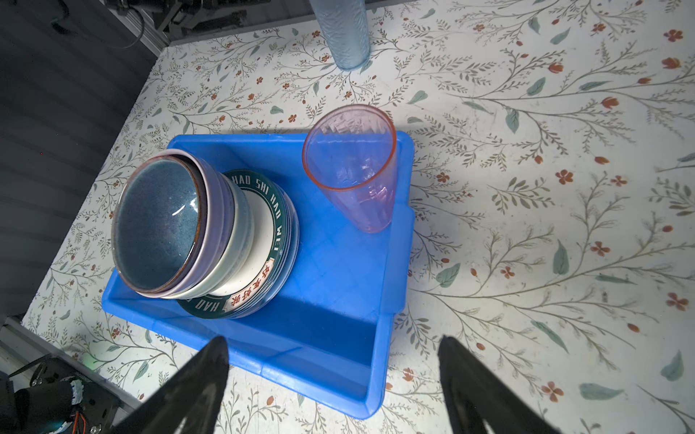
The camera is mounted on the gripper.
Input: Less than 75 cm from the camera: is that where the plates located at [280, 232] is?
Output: yes
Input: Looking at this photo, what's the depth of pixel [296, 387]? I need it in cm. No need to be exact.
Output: 21 cm
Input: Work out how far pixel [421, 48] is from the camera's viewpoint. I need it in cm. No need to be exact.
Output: 40 cm
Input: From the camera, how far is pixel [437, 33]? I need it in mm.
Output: 403 mm
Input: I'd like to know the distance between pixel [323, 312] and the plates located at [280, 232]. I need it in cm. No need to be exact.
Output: 11 cm
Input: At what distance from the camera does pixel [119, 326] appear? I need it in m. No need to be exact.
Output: 0.42 m
